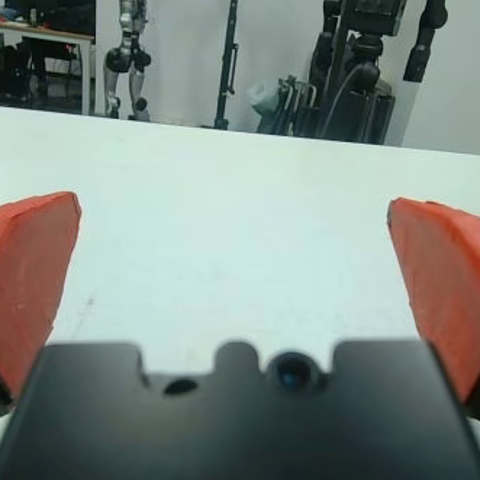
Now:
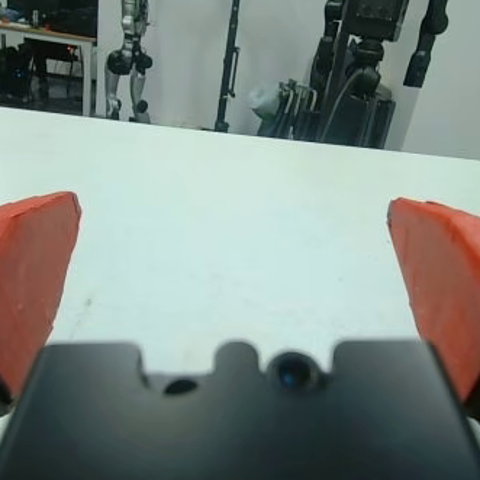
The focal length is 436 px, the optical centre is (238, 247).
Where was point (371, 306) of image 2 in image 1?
[372, 304]
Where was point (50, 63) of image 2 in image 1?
[48, 61]
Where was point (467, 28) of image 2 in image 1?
[467, 22]
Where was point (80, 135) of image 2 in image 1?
[79, 134]
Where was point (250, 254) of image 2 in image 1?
[250, 252]
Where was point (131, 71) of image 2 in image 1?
[130, 69]
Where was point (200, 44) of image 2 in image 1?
[199, 41]
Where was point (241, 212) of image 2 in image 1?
[241, 210]
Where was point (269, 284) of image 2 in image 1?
[269, 283]
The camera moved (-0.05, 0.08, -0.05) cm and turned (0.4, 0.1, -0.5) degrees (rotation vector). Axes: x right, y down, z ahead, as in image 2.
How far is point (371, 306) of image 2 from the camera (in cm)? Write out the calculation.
Match in image 1: (372, 304)
Lens distortion: small
Without the rotation = (372, 304) rotated by (-0.4, -0.1, 0.5) degrees = (371, 308)
Parallax in y = 308 - 306 = 2 px, too small to triangulate
Depth ≈ 26.3 cm
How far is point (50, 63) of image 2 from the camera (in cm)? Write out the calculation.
Match in image 1: (48, 61)
Lens distortion: small
Without the rotation = (48, 61) rotated by (-0.4, -0.1, 0.5) degrees = (49, 63)
Parallax in x = 49 - 50 = -1 px, too small to triangulate
Depth ≈ 326.6 cm
